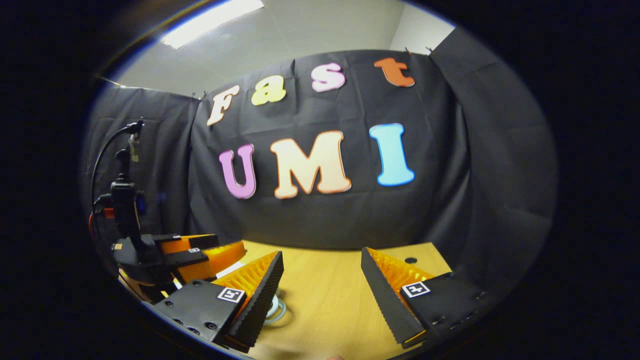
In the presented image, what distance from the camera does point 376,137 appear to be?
68.2 centimetres

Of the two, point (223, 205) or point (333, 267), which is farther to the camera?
point (223, 205)

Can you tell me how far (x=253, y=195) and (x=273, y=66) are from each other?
1000mm

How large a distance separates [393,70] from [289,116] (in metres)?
0.69

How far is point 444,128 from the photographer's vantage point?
23.04 inches

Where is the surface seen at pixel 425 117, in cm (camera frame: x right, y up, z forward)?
(52.7, 38.1, 61.0)

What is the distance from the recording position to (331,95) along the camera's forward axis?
725 mm

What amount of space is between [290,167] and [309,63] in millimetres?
774

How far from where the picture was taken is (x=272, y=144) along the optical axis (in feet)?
2.53

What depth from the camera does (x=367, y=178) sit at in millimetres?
696

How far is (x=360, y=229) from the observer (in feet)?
2.35

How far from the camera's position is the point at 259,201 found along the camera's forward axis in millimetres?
805

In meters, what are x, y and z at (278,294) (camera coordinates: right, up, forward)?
(-0.147, -0.447, 0.430)

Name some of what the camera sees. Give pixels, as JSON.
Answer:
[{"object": "suitcase handle", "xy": [278, 311]}, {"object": "mount", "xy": [122, 195]}]

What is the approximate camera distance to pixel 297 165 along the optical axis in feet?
2.48

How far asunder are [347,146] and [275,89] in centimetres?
60.0

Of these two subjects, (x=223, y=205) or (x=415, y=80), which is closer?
(x=415, y=80)
